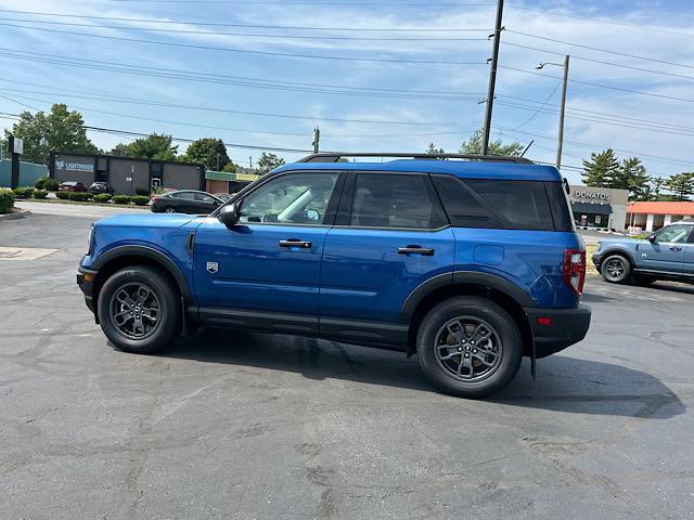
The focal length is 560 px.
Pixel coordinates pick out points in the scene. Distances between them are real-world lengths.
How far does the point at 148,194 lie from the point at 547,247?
59.6 metres

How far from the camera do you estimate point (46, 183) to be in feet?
174

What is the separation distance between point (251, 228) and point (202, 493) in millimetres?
2649

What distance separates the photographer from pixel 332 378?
16.9ft

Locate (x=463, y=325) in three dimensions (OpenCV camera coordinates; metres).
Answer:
(1.01, 0.57, 4.79)

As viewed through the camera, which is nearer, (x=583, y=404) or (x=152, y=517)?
(x=152, y=517)

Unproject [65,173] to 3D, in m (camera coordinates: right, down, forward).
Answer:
(-30.83, -9.44, 60.84)

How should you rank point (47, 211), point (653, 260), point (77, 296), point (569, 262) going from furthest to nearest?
point (47, 211) > point (653, 260) > point (77, 296) > point (569, 262)

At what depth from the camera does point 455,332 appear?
189 inches

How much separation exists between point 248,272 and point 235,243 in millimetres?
302

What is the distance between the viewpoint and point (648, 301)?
11.8m

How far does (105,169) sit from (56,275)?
5640 centimetres

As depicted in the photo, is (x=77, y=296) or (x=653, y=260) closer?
(x=77, y=296)

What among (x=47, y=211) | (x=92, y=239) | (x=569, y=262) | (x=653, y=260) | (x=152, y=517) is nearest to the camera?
(x=152, y=517)

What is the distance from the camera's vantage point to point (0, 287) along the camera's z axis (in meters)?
8.88

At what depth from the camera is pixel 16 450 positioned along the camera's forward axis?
347 cm

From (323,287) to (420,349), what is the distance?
1.01 m

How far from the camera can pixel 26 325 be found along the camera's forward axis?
6.54m

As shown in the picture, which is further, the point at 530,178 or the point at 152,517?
the point at 530,178

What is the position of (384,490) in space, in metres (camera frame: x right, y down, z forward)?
(0.22, 1.33, 3.21)

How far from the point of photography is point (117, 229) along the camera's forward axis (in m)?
5.57

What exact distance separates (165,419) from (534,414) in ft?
9.50

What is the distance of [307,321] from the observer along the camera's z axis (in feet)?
16.5
